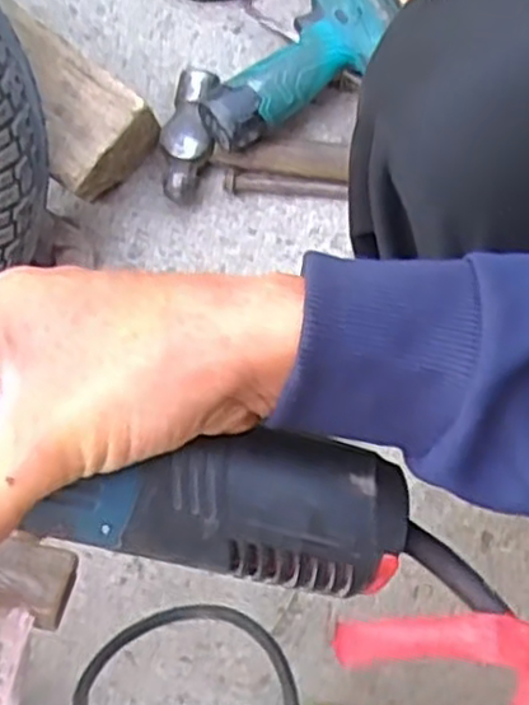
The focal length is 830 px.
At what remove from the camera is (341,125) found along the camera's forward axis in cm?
67.9

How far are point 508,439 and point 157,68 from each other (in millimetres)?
525

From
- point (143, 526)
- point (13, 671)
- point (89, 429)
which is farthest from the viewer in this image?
point (13, 671)

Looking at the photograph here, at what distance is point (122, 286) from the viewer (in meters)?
0.27

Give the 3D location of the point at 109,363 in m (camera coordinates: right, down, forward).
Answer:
(-0.046, 0.002, 0.257)

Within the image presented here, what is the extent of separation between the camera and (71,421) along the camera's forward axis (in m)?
0.26

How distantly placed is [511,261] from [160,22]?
1.704ft

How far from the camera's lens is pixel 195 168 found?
2.177 ft

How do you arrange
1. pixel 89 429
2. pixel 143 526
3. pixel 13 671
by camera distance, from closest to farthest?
pixel 89 429
pixel 143 526
pixel 13 671

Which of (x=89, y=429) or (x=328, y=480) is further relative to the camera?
(x=328, y=480)

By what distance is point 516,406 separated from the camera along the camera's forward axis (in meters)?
0.28

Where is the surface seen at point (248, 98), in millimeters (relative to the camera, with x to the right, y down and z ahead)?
(-13, -193, 618)

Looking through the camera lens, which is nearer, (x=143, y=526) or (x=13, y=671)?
(x=143, y=526)

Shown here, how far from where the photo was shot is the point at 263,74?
2.034 feet

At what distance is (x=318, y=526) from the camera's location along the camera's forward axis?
0.31 m

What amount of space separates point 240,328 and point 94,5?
539mm

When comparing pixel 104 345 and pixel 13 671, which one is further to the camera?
pixel 13 671

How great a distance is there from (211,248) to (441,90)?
16.88 inches

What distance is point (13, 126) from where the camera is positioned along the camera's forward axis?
548mm

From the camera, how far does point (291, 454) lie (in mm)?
310

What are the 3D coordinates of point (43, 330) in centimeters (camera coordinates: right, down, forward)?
(-6.9, -0.8, 27.0)

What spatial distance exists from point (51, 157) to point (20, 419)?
1.290 ft

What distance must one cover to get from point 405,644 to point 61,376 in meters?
0.17
